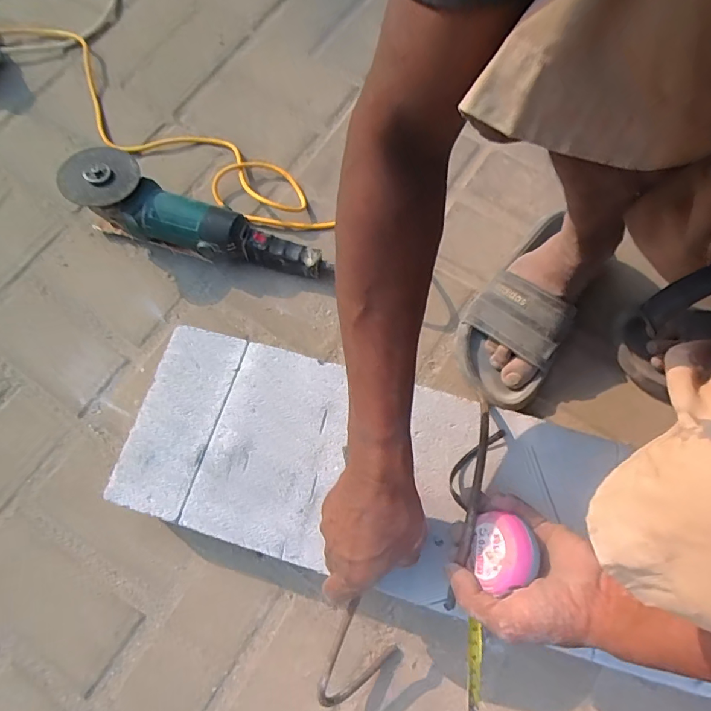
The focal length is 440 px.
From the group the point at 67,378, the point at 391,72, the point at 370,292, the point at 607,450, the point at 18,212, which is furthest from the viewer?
the point at 18,212

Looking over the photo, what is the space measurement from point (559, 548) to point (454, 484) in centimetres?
11.1

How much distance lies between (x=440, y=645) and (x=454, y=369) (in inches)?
12.01

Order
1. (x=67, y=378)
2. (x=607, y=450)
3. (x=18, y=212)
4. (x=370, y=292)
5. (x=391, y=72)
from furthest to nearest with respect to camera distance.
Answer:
(x=18, y=212) → (x=67, y=378) → (x=607, y=450) → (x=370, y=292) → (x=391, y=72)

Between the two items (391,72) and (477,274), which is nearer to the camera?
(391,72)

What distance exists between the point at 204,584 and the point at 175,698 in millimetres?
104

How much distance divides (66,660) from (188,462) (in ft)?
0.779

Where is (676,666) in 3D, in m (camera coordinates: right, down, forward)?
(0.211, 0.205, 0.293)

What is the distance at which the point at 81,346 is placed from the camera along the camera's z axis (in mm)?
566

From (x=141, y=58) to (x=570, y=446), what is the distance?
0.830 metres

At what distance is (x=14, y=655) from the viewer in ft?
1.484

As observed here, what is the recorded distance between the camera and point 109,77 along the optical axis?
698mm

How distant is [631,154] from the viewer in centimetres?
22.3

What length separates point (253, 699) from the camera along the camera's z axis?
1.483 ft

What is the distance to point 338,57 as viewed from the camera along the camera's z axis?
0.719 m

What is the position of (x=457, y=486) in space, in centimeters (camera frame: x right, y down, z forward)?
(10.2, 13.0, 44.2)

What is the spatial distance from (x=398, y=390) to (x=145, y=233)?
1.412 feet

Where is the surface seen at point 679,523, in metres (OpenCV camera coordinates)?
(0.140, 0.072, 0.192)

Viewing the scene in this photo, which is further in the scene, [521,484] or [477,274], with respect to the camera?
[477,274]

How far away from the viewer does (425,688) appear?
0.458 m

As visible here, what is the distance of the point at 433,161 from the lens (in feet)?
0.922

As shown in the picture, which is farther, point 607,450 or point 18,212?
point 18,212

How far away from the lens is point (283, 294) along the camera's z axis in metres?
0.596
